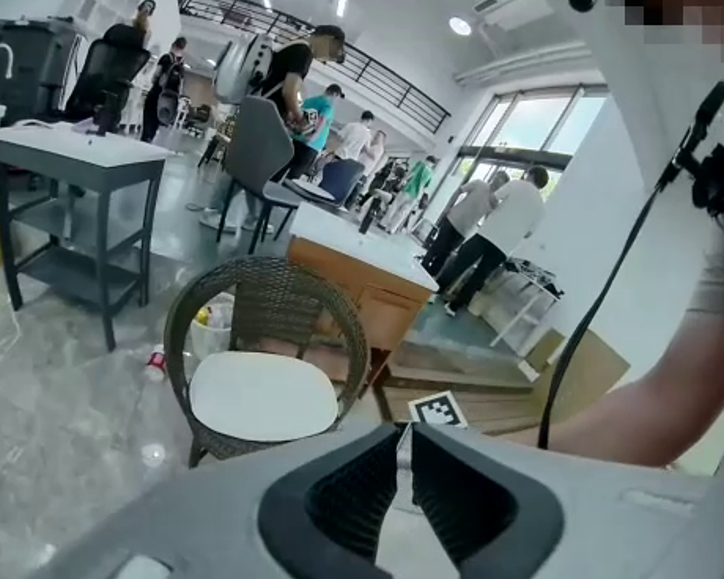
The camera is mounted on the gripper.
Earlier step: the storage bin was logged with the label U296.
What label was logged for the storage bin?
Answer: The storage bin was logged with the label U296.
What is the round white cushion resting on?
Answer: The woven wicker chair
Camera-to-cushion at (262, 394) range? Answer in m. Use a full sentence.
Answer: Measured from the camera, the cushion at (262, 394) is 0.63 m away.
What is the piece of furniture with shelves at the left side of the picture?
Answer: It is a dark grey table with a white top.
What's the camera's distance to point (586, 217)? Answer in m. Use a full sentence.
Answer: Measured from the camera, point (586, 217) is 1.97 m away.
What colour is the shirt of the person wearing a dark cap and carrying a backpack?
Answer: Black
